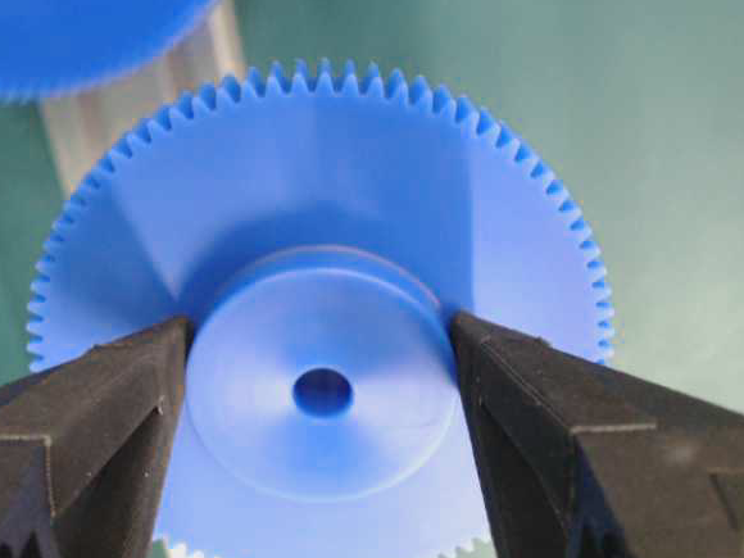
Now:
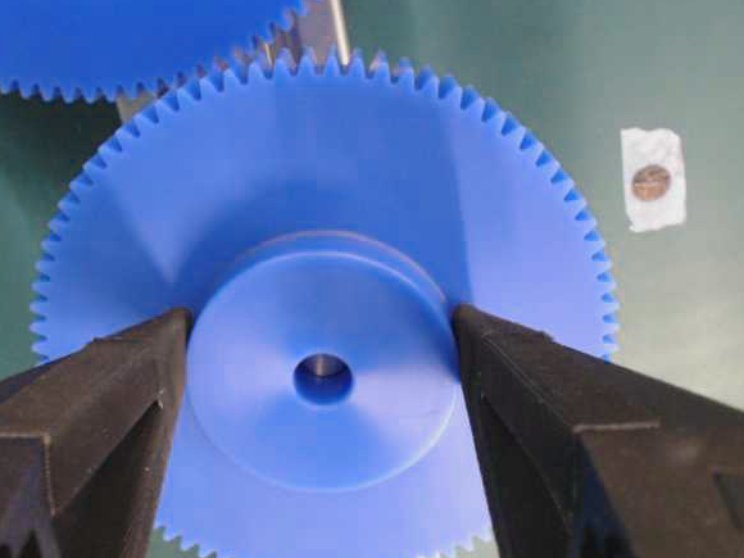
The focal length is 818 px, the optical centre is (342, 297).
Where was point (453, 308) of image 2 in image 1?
moved
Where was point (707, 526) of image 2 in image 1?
on the gripper
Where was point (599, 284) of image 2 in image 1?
moved
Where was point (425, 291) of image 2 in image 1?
moved
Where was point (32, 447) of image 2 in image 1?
on the gripper
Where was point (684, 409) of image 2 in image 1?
on the gripper
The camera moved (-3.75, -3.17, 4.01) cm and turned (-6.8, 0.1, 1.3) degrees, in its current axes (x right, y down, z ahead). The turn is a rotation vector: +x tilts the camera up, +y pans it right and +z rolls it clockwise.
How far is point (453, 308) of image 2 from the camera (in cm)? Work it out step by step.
Same point in image 1: it moved, so can't triangulate
Depth by eye: about 16.7 cm
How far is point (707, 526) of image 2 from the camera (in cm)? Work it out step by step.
Same point in image 1: it moves with the camera, so can't triangulate
Depth by eye: about 7.8 cm
